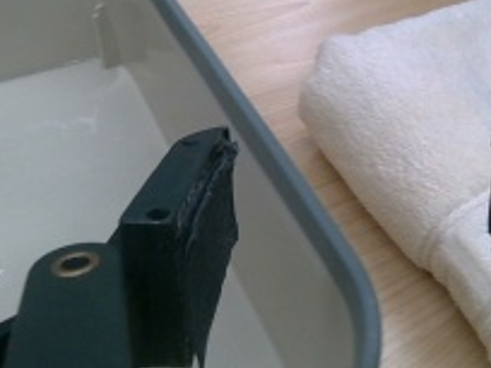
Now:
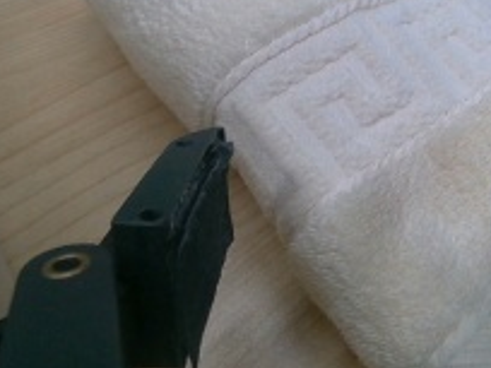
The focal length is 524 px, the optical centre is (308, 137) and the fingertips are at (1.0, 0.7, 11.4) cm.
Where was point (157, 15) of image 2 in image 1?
[393, 164]
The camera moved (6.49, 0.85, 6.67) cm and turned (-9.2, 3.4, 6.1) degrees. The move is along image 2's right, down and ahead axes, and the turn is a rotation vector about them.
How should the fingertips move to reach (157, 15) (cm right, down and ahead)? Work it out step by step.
Same point in image 1: (393, 164)
Lens distortion: small
With the camera's turn undone = (393, 164) rotated by (9.2, -3.4, -6.1) degrees = (360, 72)
Parallax in x = 360 - 157 = 203 px
Pixels from centre = 360 - 308 = 52 px
Depth = (focal length * move right - pixels from centre * move ahead) / parallax = (524 * 6.49 - 52 * 6.67) / 203 = (3400.76 - 346.84) / 203 = 3053.92 / 203 = 15.0 cm
Right of the camera = (x - centre x) * depth / focal length = (157 - 308) * 15.0 / 524 = -4.3 cm
Down from the camera = (y - centre y) * depth / focal length = (15 - 137) * 15.0 / 524 = -3.5 cm
From the fingertips = (right, down, depth) - fingertips = (-4.3, -3.5, 15.0) - (1.0, 0.7, 11.4) = (-5.3, -4.2, 3.6) cm
Between the fingers? no
